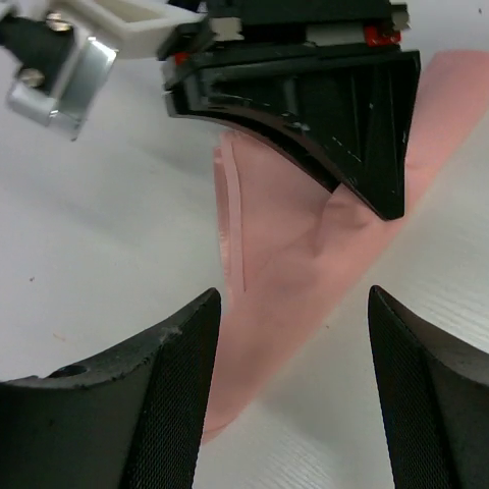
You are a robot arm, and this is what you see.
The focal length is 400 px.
How far apart are the jaw tips and the cloth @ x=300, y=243 in m?

0.086

